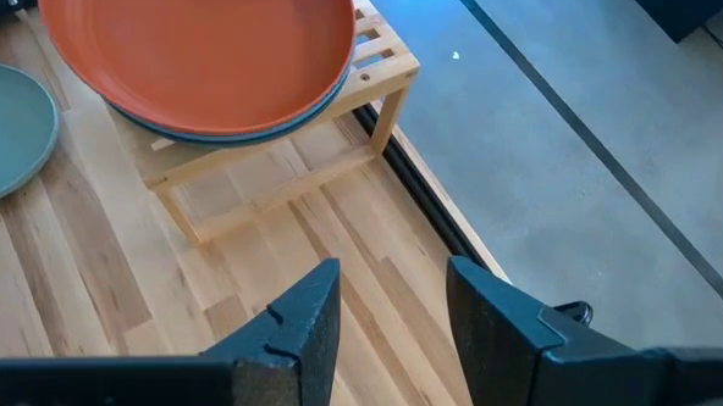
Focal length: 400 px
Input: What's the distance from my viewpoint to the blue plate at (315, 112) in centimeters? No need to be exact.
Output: 29
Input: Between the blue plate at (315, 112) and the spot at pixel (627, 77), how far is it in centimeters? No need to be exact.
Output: 223
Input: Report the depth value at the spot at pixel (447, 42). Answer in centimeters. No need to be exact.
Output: 185
